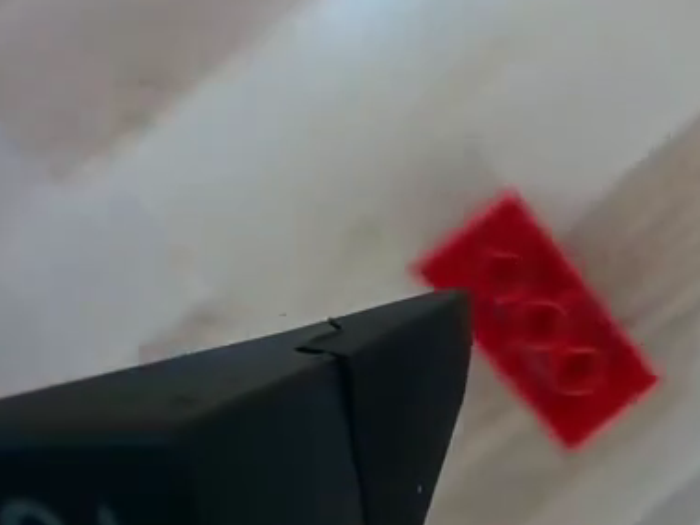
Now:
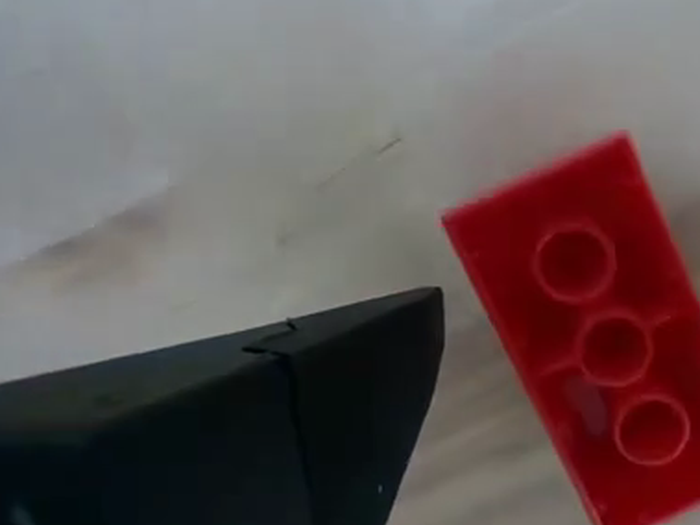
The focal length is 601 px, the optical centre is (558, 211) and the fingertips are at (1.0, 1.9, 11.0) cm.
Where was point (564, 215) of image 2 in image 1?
[490, 250]
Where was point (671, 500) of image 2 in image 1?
[600, 414]
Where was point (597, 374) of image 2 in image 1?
[534, 343]
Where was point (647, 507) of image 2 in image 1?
[585, 423]
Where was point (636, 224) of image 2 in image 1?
[536, 247]
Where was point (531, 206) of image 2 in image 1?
[468, 248]
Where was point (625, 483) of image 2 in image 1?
[569, 410]
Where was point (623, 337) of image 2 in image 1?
[548, 317]
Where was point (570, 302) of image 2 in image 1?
[508, 302]
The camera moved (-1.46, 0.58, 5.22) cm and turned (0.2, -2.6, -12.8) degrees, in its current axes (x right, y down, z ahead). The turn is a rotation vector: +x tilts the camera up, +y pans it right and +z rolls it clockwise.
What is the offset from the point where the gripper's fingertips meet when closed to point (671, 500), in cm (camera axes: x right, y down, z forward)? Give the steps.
Match in image 1: (600, 414)
Lens distortion: small
Corrected for the turn = (600, 414) rotated by (-0.2, 2.6, 12.8) degrees = (581, 424)
Parallax in x = 581 - 671 = -90 px
Pixels from centre = 581 - 558 = 23 px
Depth = (focal length × move right - pixels from centre × move ahead) / parallax = (601 × (-1.46) - 23 × 5.22) / (-90) = (-877.46 - 120.06) / (-90) = -997.52 / (-90) = 11.1 cm
Right of the camera = (x - centre x) × depth / focal length = (671 - 558) × 11.1 / 601 = 2.1 cm
Down from the camera = (y - centre y) × depth / focal length = (500 - 211) × 11.1 / 601 = 5.3 cm
From the fingertips = (right, down, depth) - fingertips = (2.1, 5.3, 11.1) - (1.0, 1.9, 11.0) = (1.1, 3.4, 0.1) cm
Is that point where the fingertips would close? no
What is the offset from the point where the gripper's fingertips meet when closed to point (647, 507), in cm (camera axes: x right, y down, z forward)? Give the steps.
Match in image 1: (585, 423)
Lens distortion: small
Corrected for the turn = (585, 423) rotated by (-0.2, 2.6, 12.8) degrees = (564, 429)
Parallax in x = 564 - 647 = -83 px
Pixels from centre = 564 - 558 = 6 px
Depth = (focal length × move right - pixels from centre × move ahead) / parallax = (601 × (-1.46) - 6 × 5.22) / (-83) = (-877.46 - 31.32) / (-83) = -908.78 / (-83) = 10.9 cm
Right of the camera = (x - centre x) × depth / focal length = (647 - 558) × 10.9 / 601 = 1.6 cm
Down from the camera = (y - centre y) × depth / focal length = (507 - 211) × 10.9 / 601 = 5.4 cm
From the fingertips = (right, down, depth) - fingertips = (1.6, 5.4, 10.9) - (1.0, 1.9, 11.0) = (0.6, 3.5, -0.1) cm
Is that point where the fingertips would close? no
